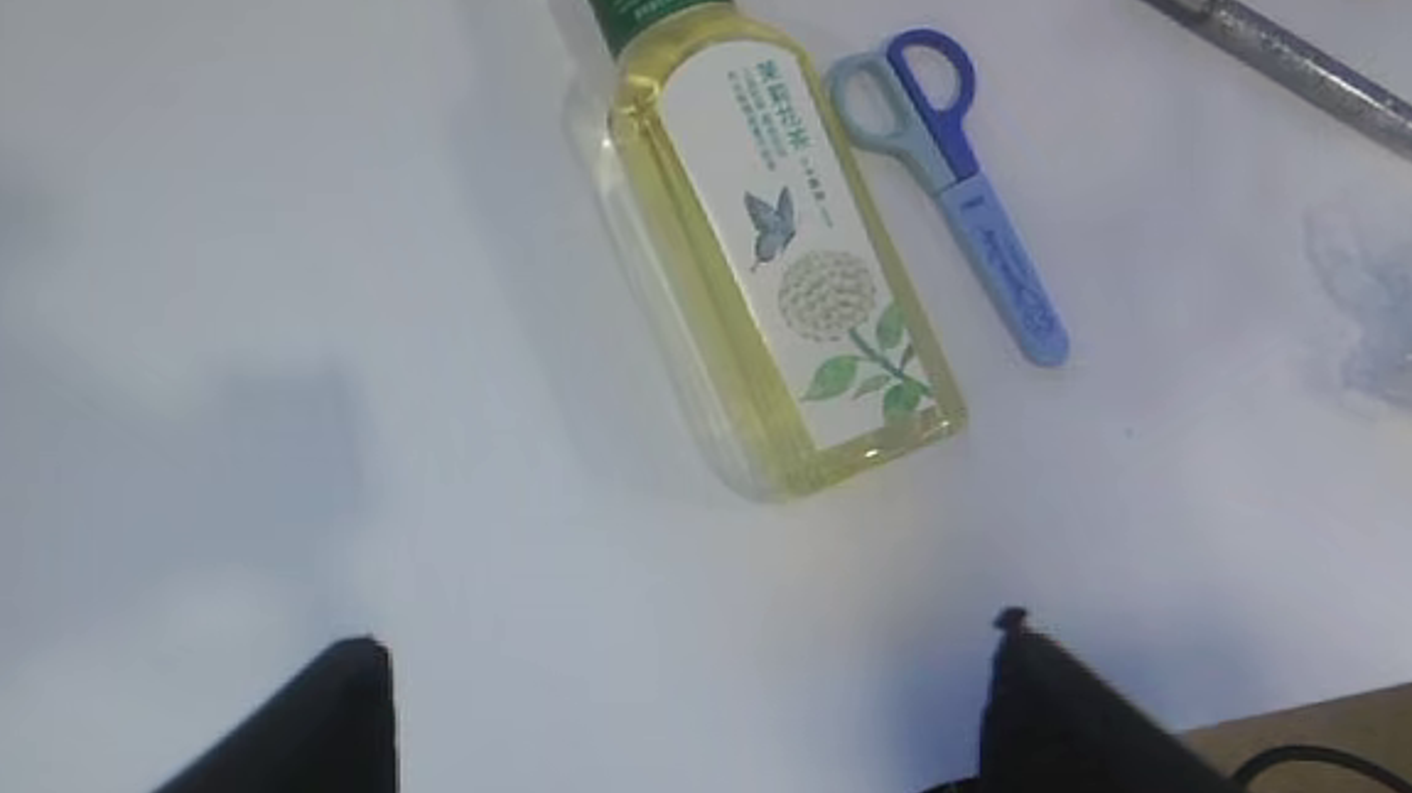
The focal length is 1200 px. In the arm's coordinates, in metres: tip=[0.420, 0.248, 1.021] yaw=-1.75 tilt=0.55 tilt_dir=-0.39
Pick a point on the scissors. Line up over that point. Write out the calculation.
Scissors: at (927, 138)
Spot straight below the gripper: (574, 642)
Gap right in the image ≈ 0.114 m
Gap up in the image ≈ 0.167 m
Image right, in the arm's axes = (cos(yaw), sin(yaw)) = (cos(-1.75), sin(-1.75)) = (-0.178, -0.984)
Image up, in the arm's axes = (-sin(yaw), cos(yaw)) = (0.984, -0.178)
Move = gap right × image right + gap up × image up = 0.114 × (-0.178, -0.984) + 0.167 × (0.984, -0.178) = (0.144, -0.142) m
Goal = tip + move = (0.420, 0.248) + (0.144, -0.142) = (0.564, 0.106) m
Distance to move = √(0.144² + (-0.142)²) = 0.202 m
Already lined up (within 0.02 m)? 0.202 ≥ 0.02, so no
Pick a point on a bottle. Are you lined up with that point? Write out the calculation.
Bottle: at (823, 369)
Spot straight below the gripper: (574, 642)
Gap right in the image ≈ 0.063 m
Gap up in the image ≈ 0.077 m
Image right, in the arm's axes = (cos(yaw), sin(yaw)) = (cos(-1.75), sin(-1.75)) = (-0.178, -0.984)
Image up, in the arm's axes = (-sin(yaw), cos(yaw)) = (0.984, -0.178)
Move = gap right × image right + gap up × image up = 0.063 × (-0.178, -0.984) + 0.077 × (0.984, -0.178) = (0.065, -0.076) m
Goal = tip + move = (0.420, 0.248) + (0.065, -0.076) = (0.485, 0.172) m
Distance to move = √(0.065² + (-0.076)²) = 0.100 m
Lined up (within 0.02 m)? 0.100 ≥ 0.02, so no
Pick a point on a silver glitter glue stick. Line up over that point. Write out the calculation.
Silver glitter glue stick: at (1270, 50)
Spot straight below the gripper: (574, 642)
Gap right in the image ≈ 0.237 m
Gap up in the image ≈ 0.205 m
Image right, in the arm's axes = (cos(yaw), sin(yaw)) = (cos(-1.75), sin(-1.75)) = (-0.178, -0.984)
Image up, in the arm's axes = (-sin(yaw), cos(yaw)) = (0.984, -0.178)
Move = gap right × image right + gap up × image up = 0.237 × (-0.178, -0.984) + 0.205 × (0.984, -0.178) = (0.160, -0.270) m
Goal = tip + move = (0.420, 0.248) + (0.160, -0.270) = (0.580, -0.022) m
Distance to move = √(0.160² + (-0.270)²) = 0.314 m
Already lined up (within 0.02 m)? 0.314 ≥ 0.02, so no
